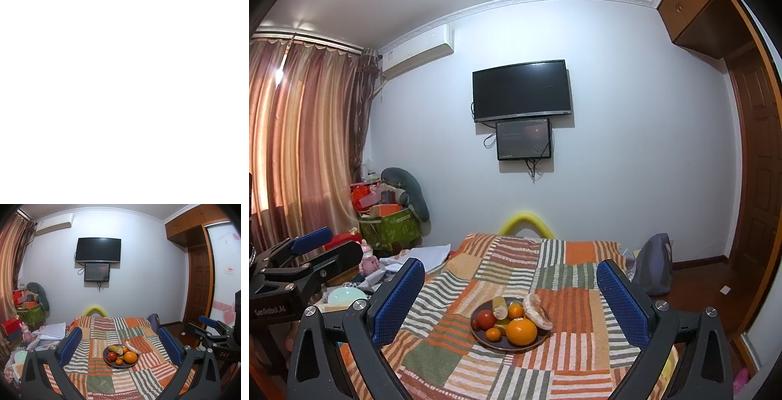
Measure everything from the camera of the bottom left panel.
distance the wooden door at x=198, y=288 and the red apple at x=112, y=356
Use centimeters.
215.9
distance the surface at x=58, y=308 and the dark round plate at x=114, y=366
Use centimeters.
147.1
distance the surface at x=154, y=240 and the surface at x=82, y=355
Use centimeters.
206.6
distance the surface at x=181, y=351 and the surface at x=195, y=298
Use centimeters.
227.5
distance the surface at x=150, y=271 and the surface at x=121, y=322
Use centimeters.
120.8
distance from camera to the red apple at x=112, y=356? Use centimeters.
40.0
